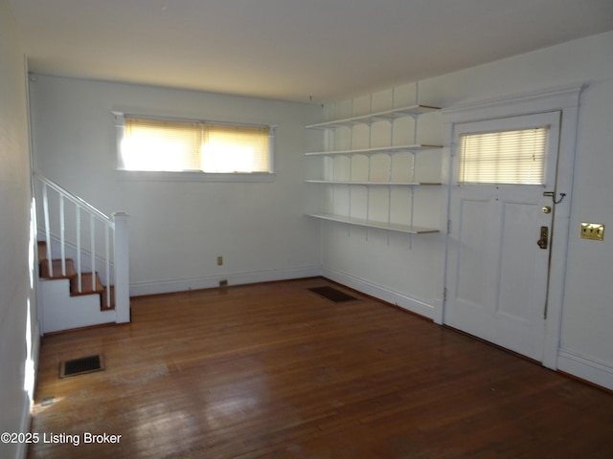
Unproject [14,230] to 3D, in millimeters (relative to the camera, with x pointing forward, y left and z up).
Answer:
(2307, 1606, -8)

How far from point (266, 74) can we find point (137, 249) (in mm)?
2627

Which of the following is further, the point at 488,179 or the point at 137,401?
the point at 488,179

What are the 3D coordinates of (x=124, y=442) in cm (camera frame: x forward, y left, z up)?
(234, 102, -119)

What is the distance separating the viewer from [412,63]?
3.78m

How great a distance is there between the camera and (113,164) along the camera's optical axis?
193 inches

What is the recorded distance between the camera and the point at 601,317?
303 centimetres

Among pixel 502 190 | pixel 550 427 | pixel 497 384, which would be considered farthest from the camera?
pixel 502 190

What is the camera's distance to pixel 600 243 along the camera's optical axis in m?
3.03

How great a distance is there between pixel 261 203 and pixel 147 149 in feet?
5.32

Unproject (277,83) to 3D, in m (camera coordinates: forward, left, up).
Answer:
(4.65, 0.32, 1.62)

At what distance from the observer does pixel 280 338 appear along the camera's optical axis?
3916 millimetres

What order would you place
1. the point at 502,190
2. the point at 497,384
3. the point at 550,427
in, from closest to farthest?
the point at 550,427, the point at 497,384, the point at 502,190

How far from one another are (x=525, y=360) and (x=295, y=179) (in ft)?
12.3

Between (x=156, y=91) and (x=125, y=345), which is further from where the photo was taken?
(x=156, y=91)

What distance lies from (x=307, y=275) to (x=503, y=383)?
11.7ft

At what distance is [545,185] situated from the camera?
3355 mm

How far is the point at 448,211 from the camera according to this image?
13.8ft

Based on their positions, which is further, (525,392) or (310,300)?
(310,300)

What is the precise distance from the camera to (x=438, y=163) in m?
4.33

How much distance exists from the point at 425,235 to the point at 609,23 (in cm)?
237

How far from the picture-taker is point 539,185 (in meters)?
3.40

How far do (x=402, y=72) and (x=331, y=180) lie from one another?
89.3 inches
